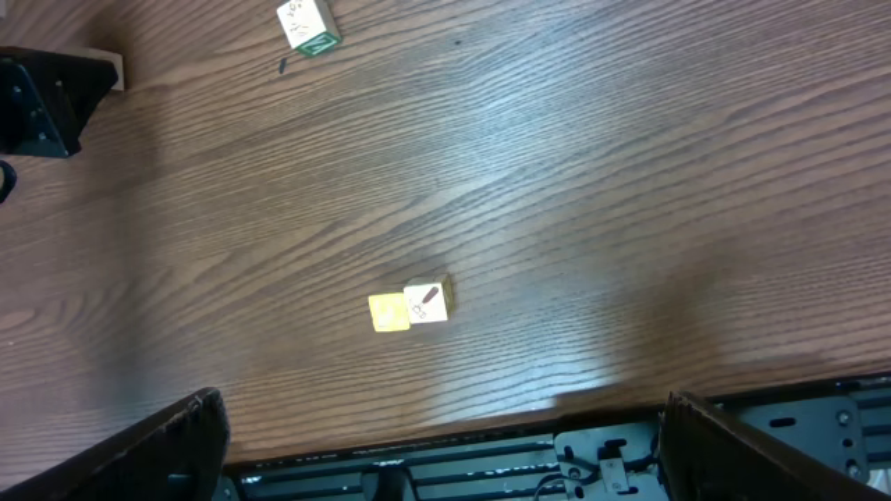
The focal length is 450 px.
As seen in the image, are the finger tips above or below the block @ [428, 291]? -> below
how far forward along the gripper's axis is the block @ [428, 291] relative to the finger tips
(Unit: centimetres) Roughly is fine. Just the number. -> 23
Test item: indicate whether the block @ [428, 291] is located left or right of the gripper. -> left
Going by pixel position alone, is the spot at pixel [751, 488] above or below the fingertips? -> below
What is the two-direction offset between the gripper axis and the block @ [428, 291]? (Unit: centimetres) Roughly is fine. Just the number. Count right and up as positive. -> -1, -10
